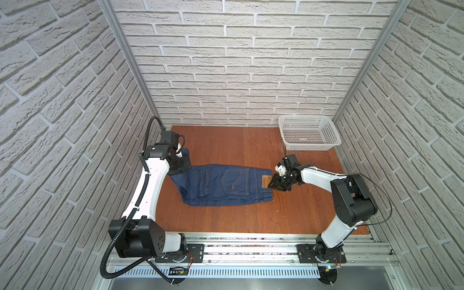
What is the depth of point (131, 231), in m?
0.448
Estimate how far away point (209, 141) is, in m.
1.179
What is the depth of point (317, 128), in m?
1.249
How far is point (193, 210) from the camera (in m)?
0.883
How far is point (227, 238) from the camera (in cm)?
82.4
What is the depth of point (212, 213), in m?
0.876
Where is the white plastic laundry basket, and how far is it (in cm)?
(300, 132), 123.0 cm
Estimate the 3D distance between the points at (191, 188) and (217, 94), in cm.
57.9
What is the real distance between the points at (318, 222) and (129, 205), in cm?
81.0
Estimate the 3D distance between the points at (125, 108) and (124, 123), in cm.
7.4
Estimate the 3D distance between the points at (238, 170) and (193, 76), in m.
0.589
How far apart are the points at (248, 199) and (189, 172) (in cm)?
35.9
